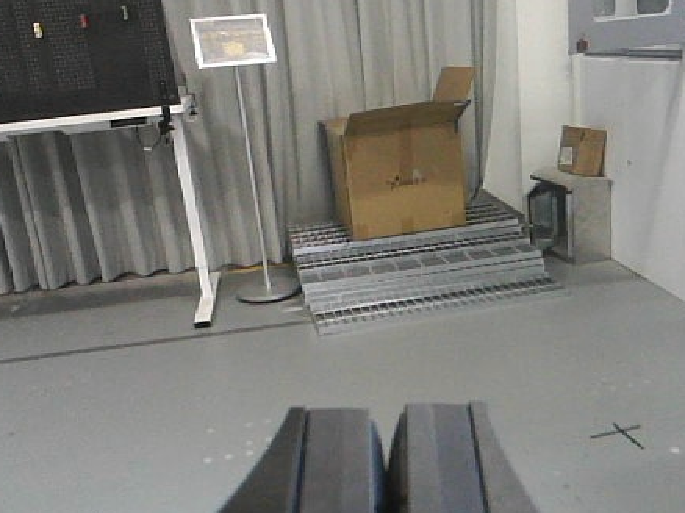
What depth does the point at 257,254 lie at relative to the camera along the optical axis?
3.66 m

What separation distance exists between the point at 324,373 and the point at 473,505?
2.39 m

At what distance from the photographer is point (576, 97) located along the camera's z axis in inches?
134.77

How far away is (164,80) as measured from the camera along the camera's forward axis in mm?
2789

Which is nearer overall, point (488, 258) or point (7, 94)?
point (7, 94)

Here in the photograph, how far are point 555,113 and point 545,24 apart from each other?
0.41 metres

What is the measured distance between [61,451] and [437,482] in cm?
227.0

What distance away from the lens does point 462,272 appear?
2.98m

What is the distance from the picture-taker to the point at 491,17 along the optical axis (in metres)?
3.51

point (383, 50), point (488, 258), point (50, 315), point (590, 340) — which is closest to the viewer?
point (590, 340)

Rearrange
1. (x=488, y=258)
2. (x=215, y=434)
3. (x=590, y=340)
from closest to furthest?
(x=215, y=434)
(x=590, y=340)
(x=488, y=258)

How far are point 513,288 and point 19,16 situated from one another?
2005mm

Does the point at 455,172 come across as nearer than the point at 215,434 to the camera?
No

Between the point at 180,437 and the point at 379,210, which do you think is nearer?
the point at 180,437

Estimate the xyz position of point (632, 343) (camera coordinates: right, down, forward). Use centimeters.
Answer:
(92.9, 27.8, 242.5)

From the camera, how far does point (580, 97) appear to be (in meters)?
3.38

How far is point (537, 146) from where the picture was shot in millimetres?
3616

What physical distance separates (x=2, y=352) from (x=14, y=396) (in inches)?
18.25

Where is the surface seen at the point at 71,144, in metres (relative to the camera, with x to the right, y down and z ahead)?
(-1.171, -0.485, 3.436)

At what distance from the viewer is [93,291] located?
3585 millimetres

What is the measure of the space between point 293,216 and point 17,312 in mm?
1270

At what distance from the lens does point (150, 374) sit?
2610 mm

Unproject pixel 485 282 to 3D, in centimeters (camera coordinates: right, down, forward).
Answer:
(56.4, 10.2, 300.4)
